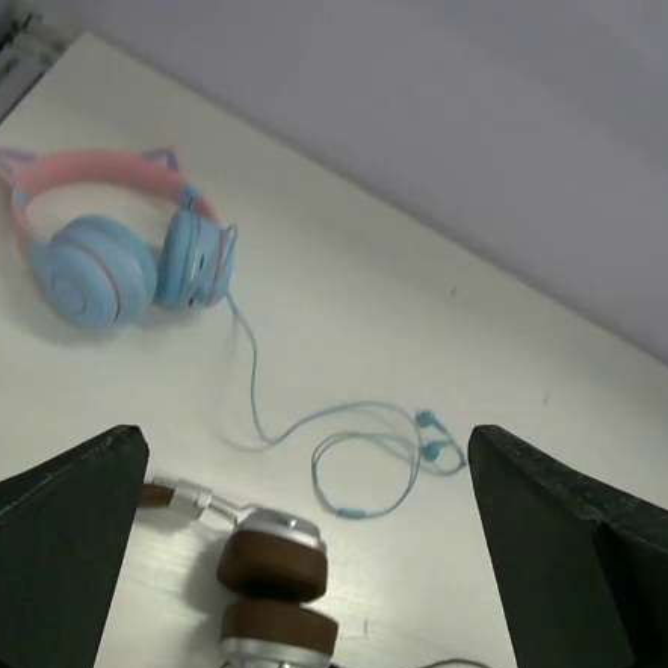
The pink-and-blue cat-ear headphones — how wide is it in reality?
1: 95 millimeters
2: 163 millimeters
2
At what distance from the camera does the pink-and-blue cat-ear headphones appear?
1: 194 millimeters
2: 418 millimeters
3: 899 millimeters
2
